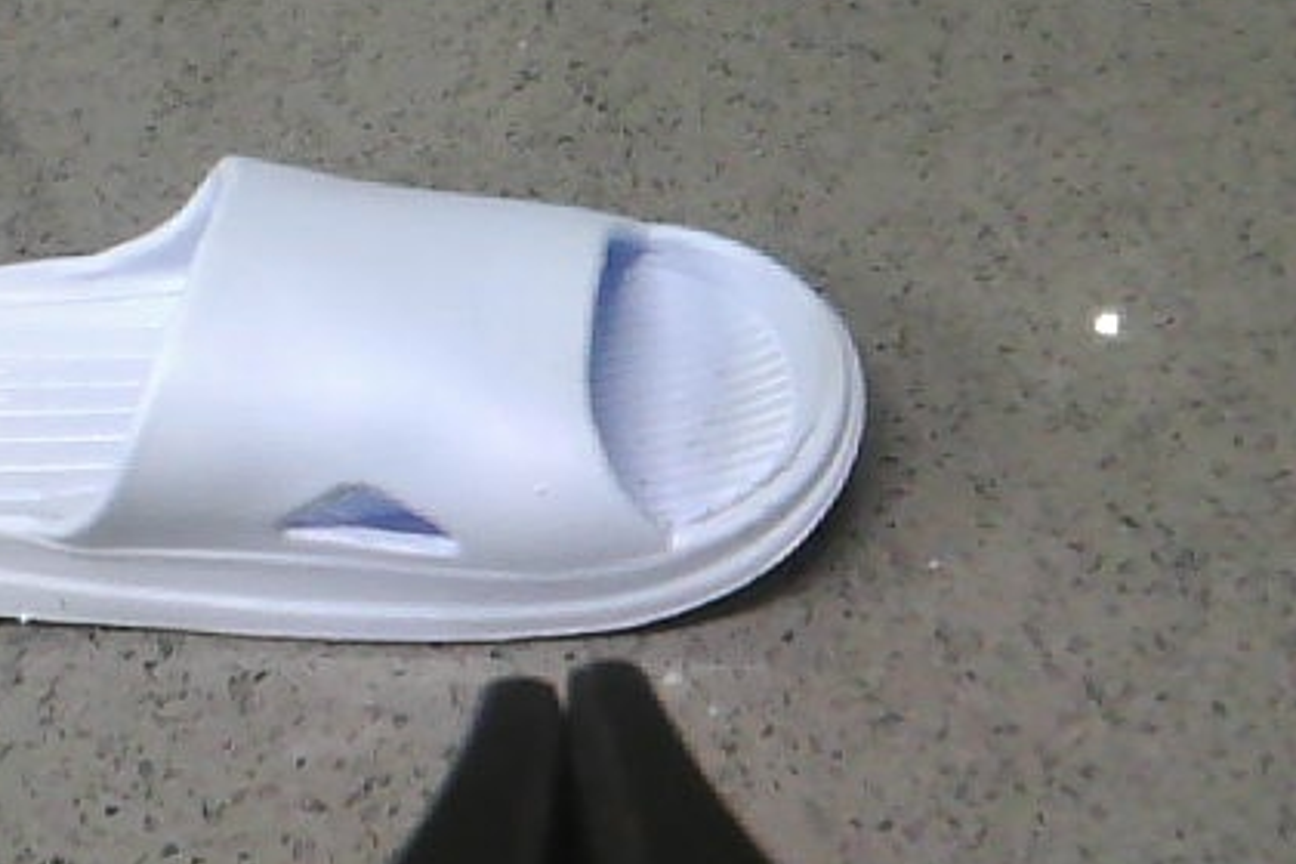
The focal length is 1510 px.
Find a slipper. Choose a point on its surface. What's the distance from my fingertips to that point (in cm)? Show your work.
Where the fingertips would meet: pixel (579, 782), depth ≈ 11.7 cm
Slipper: pixel (328, 405), depth ≈ 26.3 cm
Ahead = object depth - fingertip depth = 26.3 - 11.7 = 14.6 cm
Right of the fingertips ≈ -4.3 cm
Down from the fingertips ≈ -2.6 cm
Total distance = sqrt(ahead^2 + right^2 + down^2) = sqrt(14.6^2 + (-4.3)^2 + (-2.6)^2) = 15.4 cm
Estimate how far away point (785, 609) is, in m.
0.278
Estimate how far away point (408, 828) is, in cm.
26.1
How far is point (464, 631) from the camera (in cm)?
28.0
